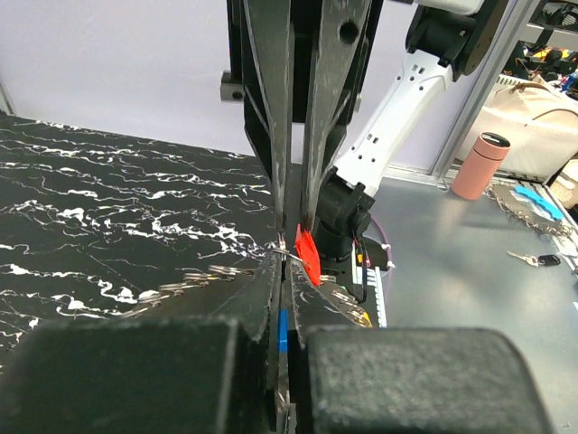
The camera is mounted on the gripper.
Q1. What is the distance between the camera and the spot at pixel <553, 321>?
A: 27.6 cm B: 110.0 cm C: 55.1 cm
A1. C

Q2. I need to know which is nearer the camera, the spot at pixel <260, 54> or the spot at pixel <231, 198>.
A: the spot at pixel <260, 54> B: the spot at pixel <231, 198>
A2. A

Q3. camera to the spot at pixel <136, 113> distance pls
A: 169.8 cm B: 78.6 cm
A3. B

Q4. what depth is the spot at pixel <34, 290> at
A: 46.8 cm B: 79.0 cm C: 225.1 cm D: 133.3 cm
A4. A

Q5. Estimate the distance between the camera and the spot at pixel <156, 270>.
A: 35.3 cm B: 113.0 cm C: 52.0 cm D: 76.7 cm
A5. C

Q6. How far do you reckon the spot at pixel <136, 113> is from the spot at pixel <553, 321>?
A: 89.1 cm B: 51.5 cm
A6. A

